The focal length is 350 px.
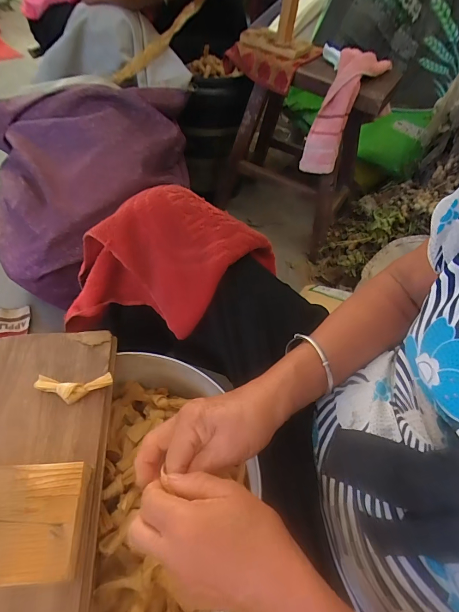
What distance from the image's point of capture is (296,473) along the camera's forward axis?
21.99 inches

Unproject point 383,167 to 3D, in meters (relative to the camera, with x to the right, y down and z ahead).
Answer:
(0.486, -0.440, 1.104)

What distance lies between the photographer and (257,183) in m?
0.985

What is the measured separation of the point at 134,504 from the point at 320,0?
1.520 metres

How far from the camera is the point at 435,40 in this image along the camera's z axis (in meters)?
1.004

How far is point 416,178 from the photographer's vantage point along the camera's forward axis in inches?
40.40

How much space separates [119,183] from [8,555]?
0.507m

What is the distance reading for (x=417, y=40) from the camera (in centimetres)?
101.7

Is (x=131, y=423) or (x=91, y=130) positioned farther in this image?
(x=91, y=130)

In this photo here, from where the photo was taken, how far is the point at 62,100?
632 mm

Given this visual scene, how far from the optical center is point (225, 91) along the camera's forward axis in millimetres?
814

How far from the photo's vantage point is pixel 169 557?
0.775 feet

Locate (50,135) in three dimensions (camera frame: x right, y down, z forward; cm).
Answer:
(-32.1, -30.6, 62.3)

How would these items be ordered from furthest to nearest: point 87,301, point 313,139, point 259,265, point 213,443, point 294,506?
point 313,139, point 294,506, point 259,265, point 87,301, point 213,443

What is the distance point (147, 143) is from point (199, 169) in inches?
14.18

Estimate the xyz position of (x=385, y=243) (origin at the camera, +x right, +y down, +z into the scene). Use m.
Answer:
(0.376, -0.152, 0.839)

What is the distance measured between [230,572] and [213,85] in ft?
2.897

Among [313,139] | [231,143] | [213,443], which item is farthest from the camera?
[231,143]

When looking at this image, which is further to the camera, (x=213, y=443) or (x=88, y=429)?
(x=88, y=429)

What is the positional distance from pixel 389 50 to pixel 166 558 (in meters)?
1.295

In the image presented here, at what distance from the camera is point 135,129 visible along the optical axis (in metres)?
0.633

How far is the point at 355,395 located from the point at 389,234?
642mm
